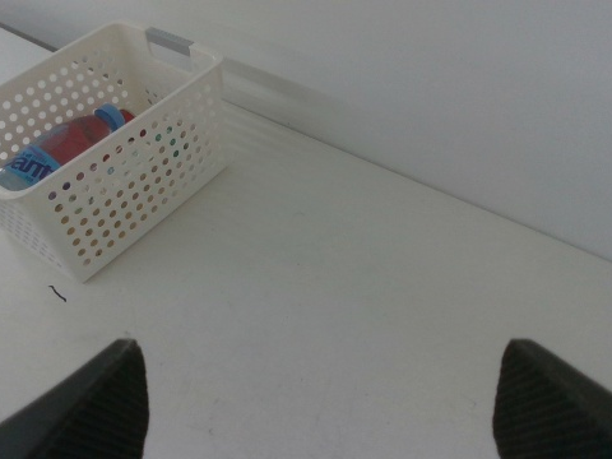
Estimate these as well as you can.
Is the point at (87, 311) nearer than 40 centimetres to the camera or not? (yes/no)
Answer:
No.
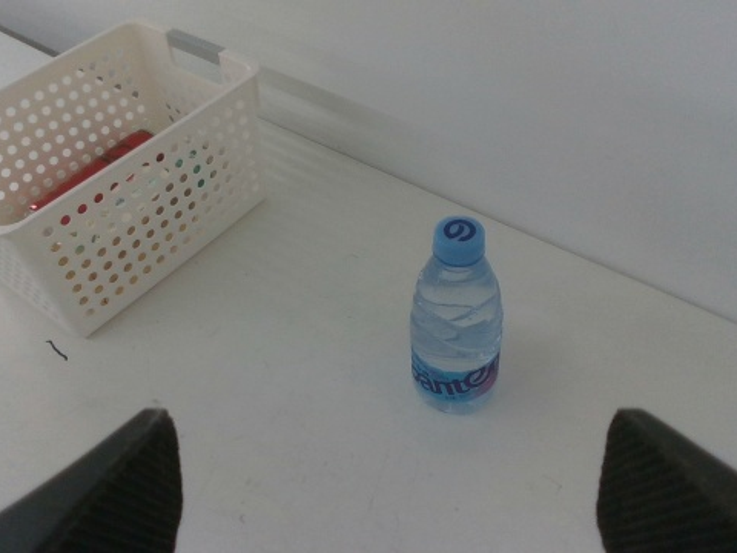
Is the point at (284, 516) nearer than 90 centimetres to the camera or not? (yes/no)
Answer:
Yes.
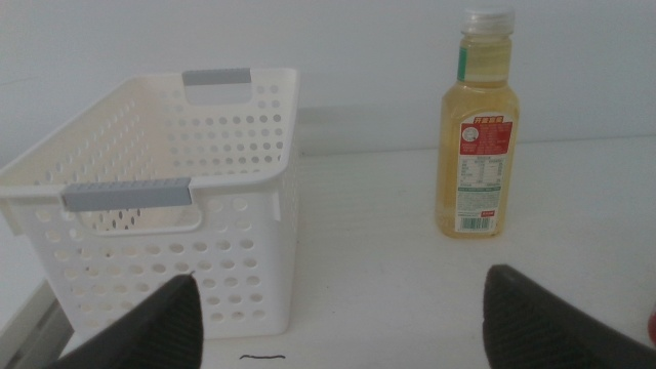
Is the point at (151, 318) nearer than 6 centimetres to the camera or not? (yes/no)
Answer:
No.
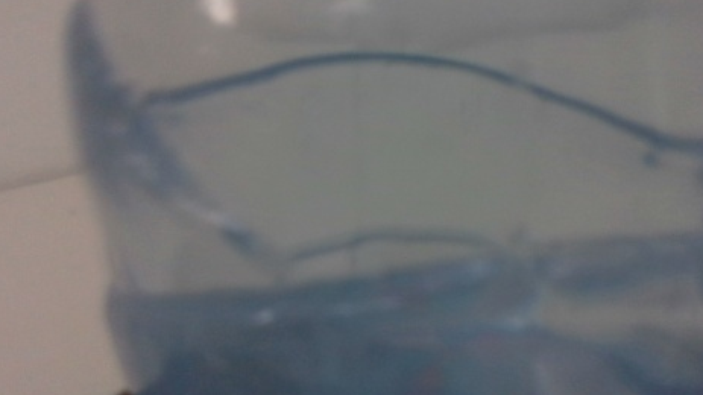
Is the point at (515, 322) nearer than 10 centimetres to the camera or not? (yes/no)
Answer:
No.
